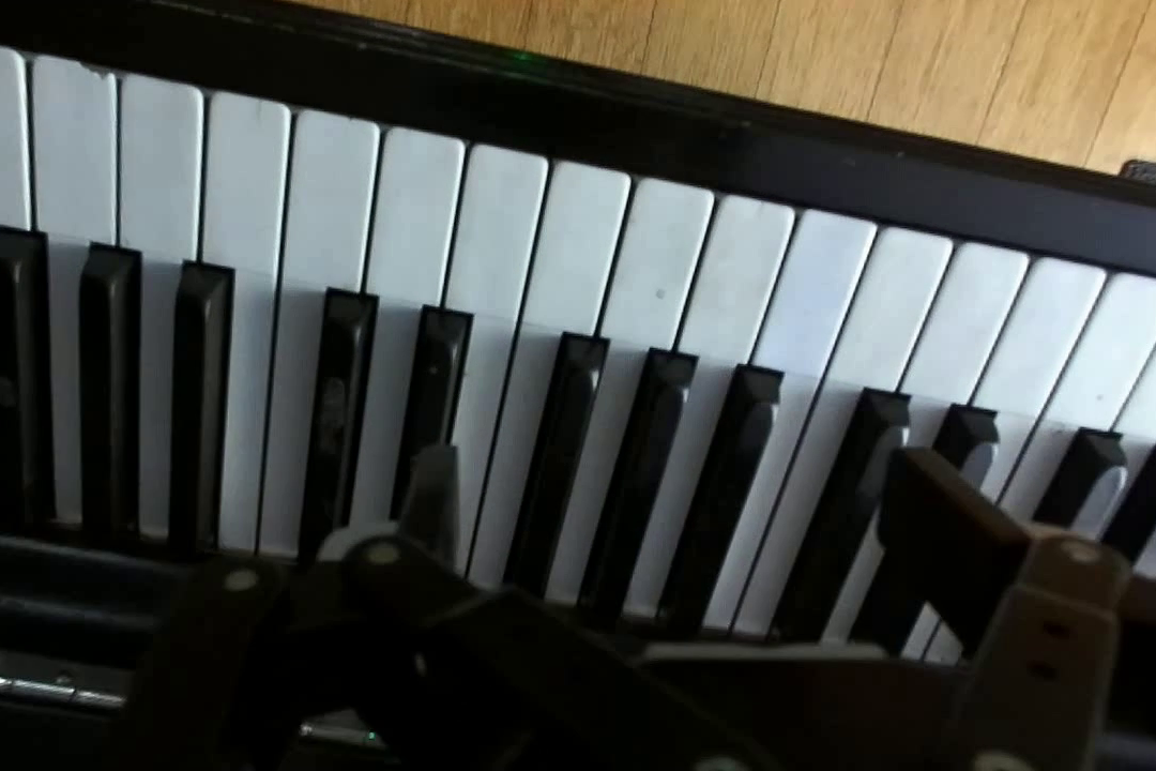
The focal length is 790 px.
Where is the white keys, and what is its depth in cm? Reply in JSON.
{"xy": [411, 213], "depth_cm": 22.3}
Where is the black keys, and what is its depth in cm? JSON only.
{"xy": [558, 460], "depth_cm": 24.7}
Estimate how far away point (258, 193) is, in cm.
22.1
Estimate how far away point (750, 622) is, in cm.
27.4
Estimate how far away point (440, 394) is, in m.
0.23
